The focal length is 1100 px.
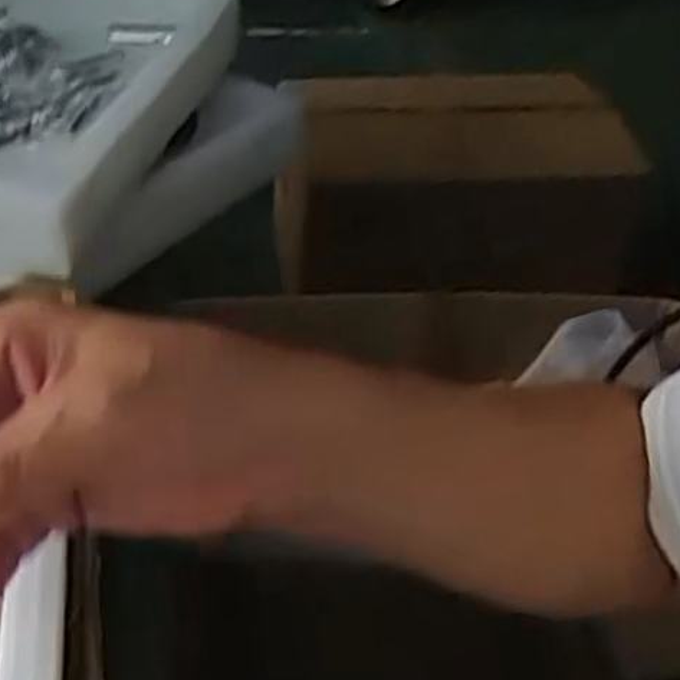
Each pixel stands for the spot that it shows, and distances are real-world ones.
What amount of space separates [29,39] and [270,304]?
0.558 m

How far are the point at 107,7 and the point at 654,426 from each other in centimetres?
44.8

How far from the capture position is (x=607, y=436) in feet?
1.519

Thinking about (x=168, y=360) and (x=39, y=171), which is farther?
(x=39, y=171)

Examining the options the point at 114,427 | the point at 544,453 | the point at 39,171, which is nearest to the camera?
the point at 114,427

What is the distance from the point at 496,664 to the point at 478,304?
1.973ft

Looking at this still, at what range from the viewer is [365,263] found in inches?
69.50

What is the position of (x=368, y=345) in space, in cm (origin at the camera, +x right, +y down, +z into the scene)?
(2.9, 0.7, 119.6)

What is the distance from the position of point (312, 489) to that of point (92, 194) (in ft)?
0.873

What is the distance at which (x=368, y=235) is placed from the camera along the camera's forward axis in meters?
1.710

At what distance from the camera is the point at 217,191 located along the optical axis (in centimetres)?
68.7

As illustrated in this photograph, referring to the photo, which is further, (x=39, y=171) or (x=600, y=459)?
(x=39, y=171)

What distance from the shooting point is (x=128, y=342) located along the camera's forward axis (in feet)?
1.013

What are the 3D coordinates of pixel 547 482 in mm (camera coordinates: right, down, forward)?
(81, 57, 448)

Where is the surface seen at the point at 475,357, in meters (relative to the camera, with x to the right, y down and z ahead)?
(0.147, 0.020, 1.243)

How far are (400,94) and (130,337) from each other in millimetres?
1644

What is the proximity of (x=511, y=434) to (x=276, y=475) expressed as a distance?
0.130 metres

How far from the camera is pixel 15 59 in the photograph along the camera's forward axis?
65.1 cm

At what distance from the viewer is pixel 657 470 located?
449mm

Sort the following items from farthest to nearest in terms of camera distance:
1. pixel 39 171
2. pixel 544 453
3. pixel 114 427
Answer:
1. pixel 39 171
2. pixel 544 453
3. pixel 114 427

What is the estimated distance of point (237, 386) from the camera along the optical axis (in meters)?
0.315

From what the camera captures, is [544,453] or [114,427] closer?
[114,427]

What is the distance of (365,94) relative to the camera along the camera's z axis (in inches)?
72.52
